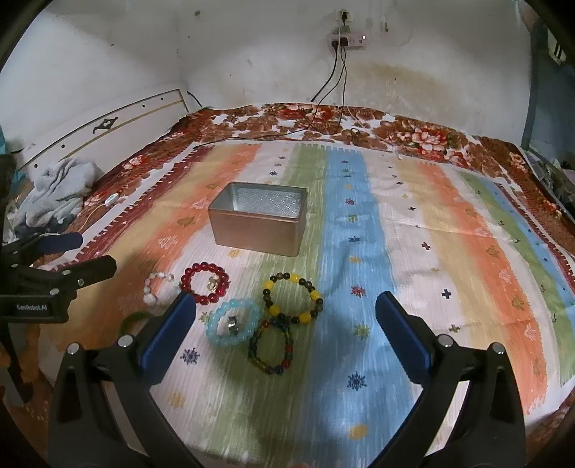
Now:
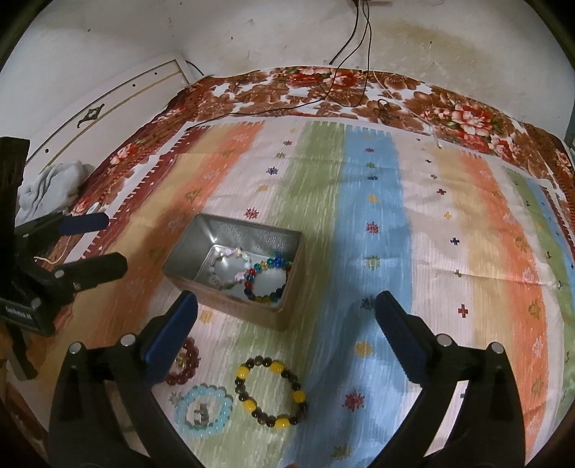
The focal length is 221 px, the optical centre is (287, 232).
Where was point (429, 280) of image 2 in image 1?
[395, 228]
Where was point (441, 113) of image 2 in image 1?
[403, 136]
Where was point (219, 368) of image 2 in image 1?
[248, 285]
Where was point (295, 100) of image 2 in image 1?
[284, 130]
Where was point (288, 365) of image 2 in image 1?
[303, 276]
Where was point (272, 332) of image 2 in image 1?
[288, 258]
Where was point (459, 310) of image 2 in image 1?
[422, 245]
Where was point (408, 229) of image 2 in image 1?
[375, 201]
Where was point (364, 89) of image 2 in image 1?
[340, 121]
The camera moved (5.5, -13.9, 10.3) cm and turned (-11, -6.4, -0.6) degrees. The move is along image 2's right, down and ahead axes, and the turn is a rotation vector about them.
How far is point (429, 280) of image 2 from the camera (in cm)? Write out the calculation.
Match in image 1: (395, 228)
Lens distortion: too large to triangulate
Depth by eye ≈ 24.4 cm
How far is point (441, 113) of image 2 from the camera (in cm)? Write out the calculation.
Match in image 1: (403, 136)
Lens distortion: too large to triangulate
Depth by eye ≈ 54.0 cm
